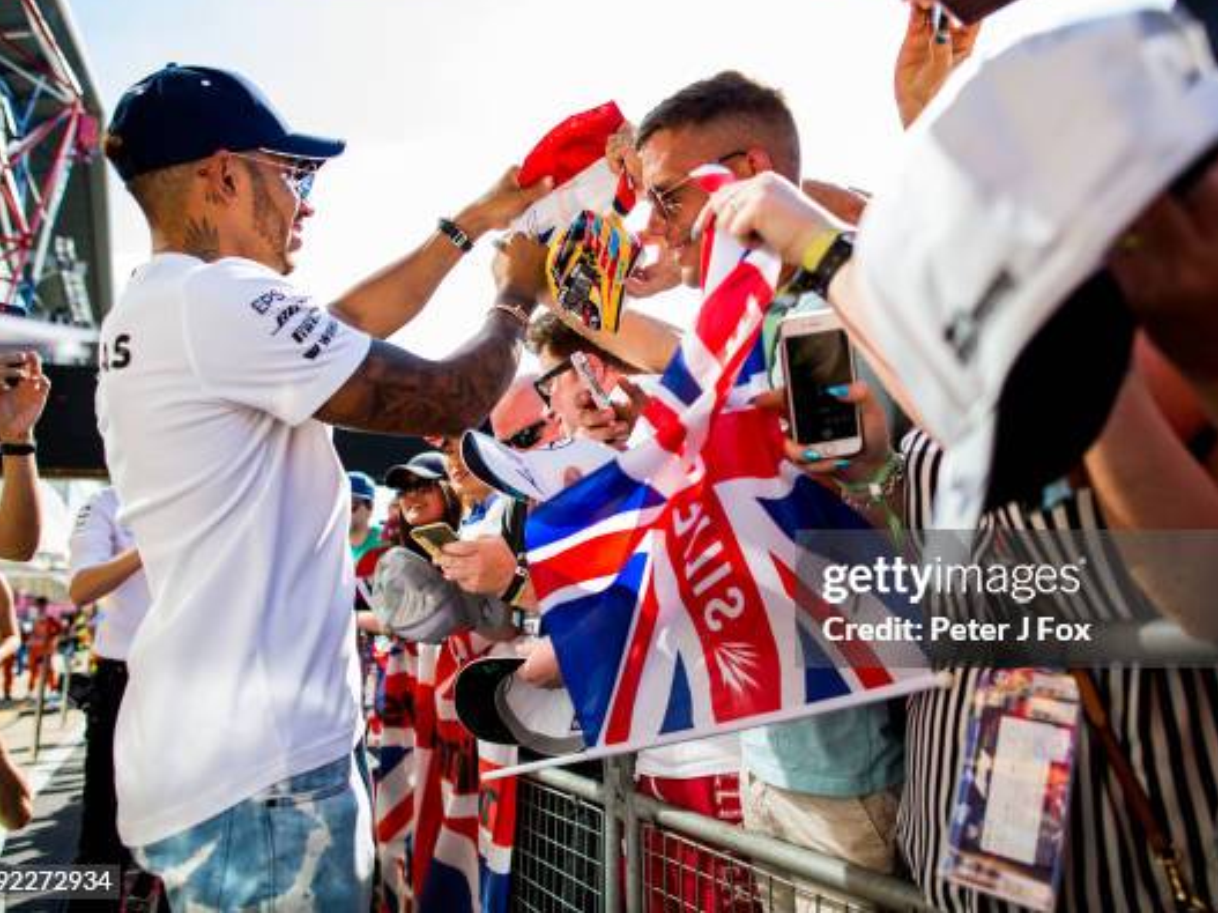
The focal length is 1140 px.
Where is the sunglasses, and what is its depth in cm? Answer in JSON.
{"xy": [676, 190], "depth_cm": 143.5}
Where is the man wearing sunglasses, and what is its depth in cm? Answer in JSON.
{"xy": [257, 488], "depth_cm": 124.7}
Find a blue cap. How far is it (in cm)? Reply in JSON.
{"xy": [199, 121], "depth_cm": 137.5}
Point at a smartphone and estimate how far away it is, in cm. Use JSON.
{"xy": [812, 382], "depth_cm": 104.6}
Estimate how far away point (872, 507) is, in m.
1.197
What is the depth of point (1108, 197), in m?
0.581
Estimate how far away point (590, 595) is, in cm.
120.7
